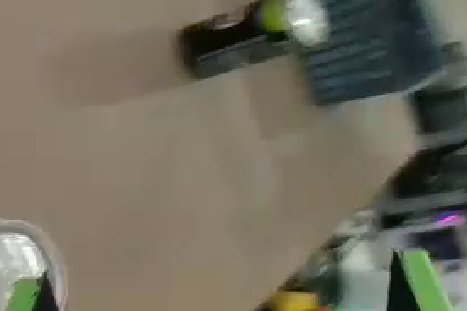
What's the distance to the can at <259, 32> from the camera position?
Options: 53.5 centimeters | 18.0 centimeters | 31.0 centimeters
53.5 centimeters
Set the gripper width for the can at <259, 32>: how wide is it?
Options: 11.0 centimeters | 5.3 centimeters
5.3 centimeters
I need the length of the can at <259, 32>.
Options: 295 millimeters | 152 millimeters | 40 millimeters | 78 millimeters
152 millimeters
